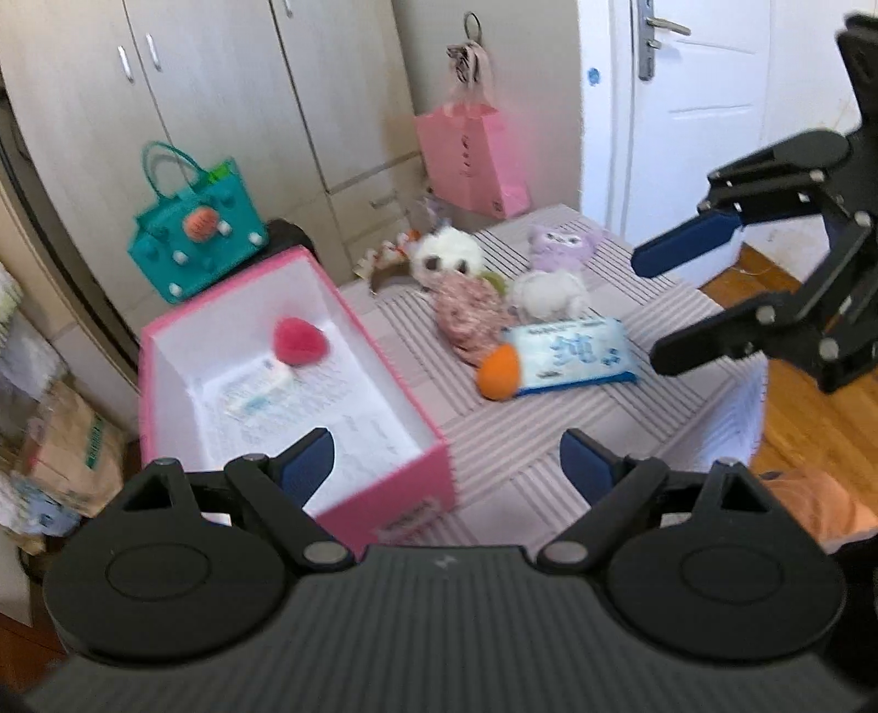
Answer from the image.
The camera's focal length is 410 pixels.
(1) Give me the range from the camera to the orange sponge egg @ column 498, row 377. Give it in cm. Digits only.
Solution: 36.6
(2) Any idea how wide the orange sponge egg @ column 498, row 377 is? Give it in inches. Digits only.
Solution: 1.5
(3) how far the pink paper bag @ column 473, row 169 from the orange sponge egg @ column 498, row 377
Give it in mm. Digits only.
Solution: 726
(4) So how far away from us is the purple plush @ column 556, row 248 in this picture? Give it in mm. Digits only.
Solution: 484
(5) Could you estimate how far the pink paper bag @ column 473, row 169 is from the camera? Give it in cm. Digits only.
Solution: 93.8
